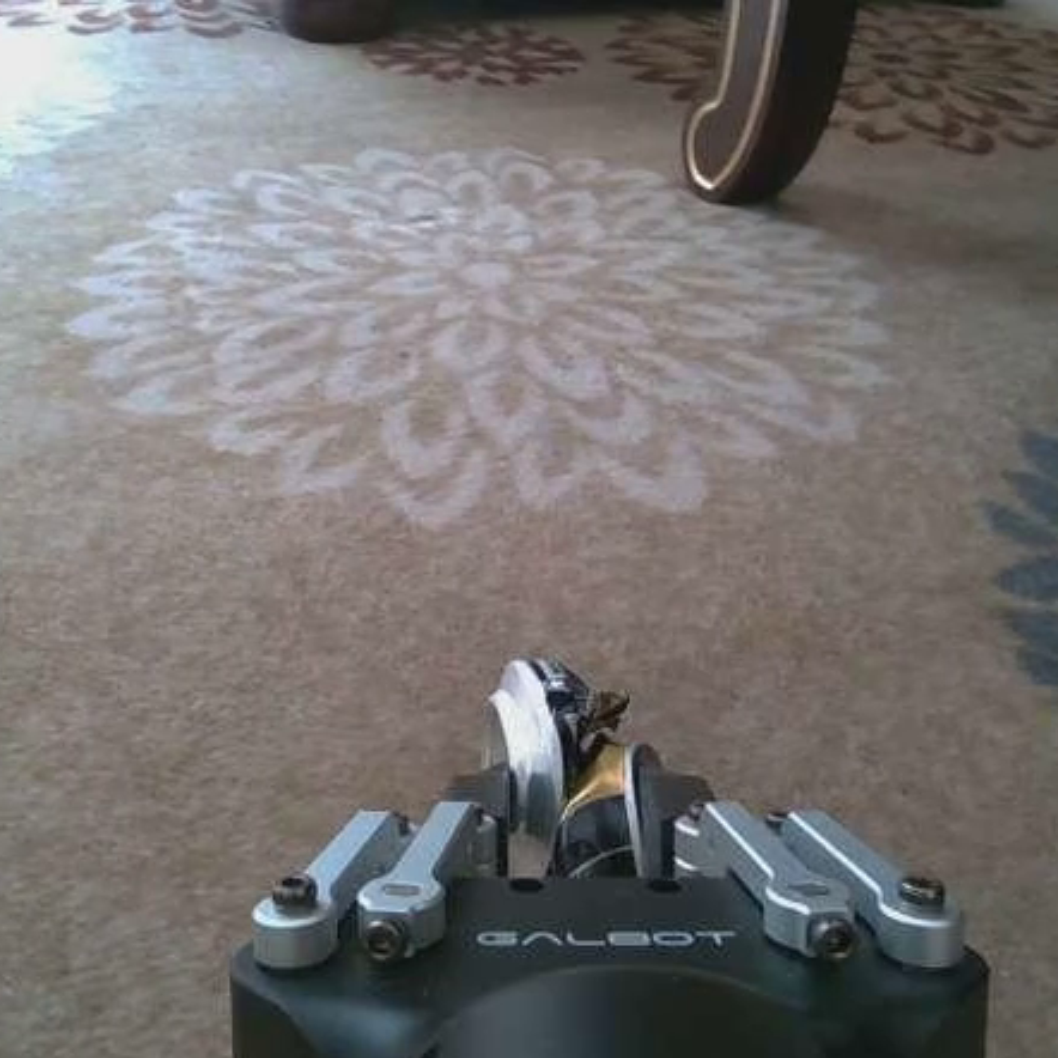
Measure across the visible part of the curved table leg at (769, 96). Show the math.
True size ≈ 7.4 cm
Edge pixels: (717, 80), (829, 116)
Apparent size = √((829 − 717)² + (116 − 80)²) = 118 px
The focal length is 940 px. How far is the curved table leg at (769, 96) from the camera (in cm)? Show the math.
Depth = focal length × true size / apparent size = 940 × 7.4 / 118 = 58.9 cm
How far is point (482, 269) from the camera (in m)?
0.533
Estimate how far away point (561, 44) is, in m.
0.934
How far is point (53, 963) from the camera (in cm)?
22.8
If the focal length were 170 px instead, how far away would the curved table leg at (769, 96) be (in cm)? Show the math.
Depth = focal length × true size / apparent size = 170 × 7.4 / 118 = 10.7 cm
